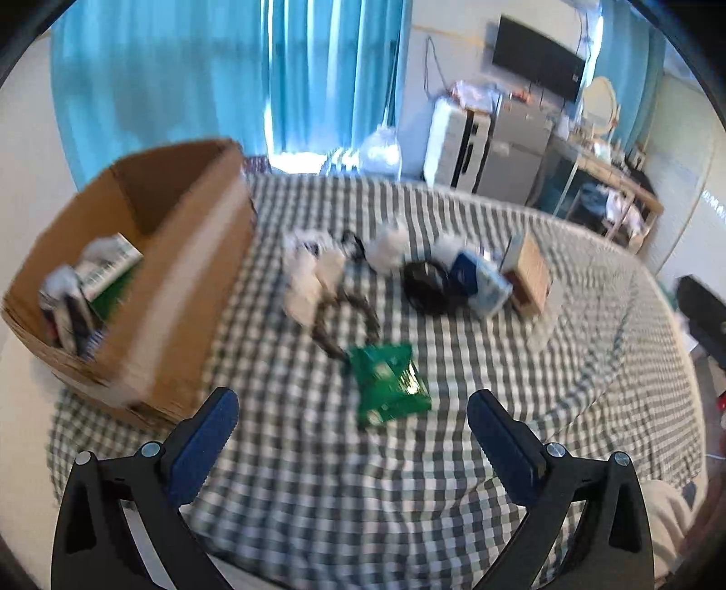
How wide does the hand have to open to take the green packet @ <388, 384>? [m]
Maybe 0.054 metres.

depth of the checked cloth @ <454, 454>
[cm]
Estimated at 20.7 centimetres.

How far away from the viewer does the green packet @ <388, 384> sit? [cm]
About 22.6 centimetres.

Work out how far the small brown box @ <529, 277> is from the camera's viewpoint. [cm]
Approximately 26.8 centimetres.

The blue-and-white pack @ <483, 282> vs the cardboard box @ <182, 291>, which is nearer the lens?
Should be the cardboard box.

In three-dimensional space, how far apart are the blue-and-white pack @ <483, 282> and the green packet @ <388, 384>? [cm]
About 14.6 centimetres, straight-line.

